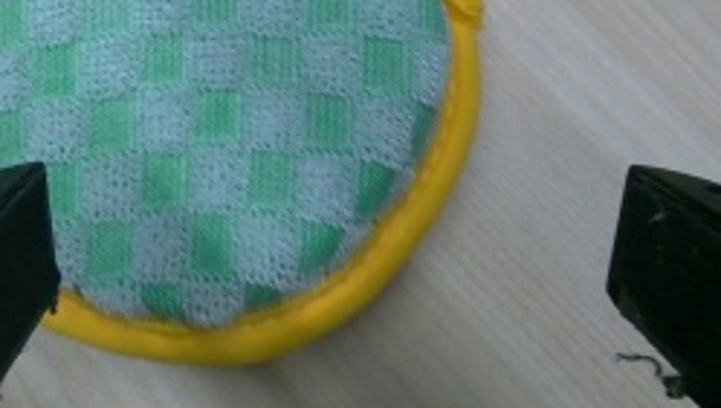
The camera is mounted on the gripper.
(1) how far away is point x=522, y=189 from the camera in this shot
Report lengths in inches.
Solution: Maybe 6.0 inches.
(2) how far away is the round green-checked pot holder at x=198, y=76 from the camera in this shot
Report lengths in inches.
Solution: Maybe 4.7 inches.
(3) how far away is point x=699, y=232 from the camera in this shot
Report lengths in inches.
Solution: Maybe 3.1 inches.
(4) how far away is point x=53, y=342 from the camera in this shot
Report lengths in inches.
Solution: Maybe 5.4 inches.
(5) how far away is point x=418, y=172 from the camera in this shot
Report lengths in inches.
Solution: Maybe 5.2 inches.
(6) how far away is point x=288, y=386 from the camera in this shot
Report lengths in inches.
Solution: Maybe 5.6 inches.
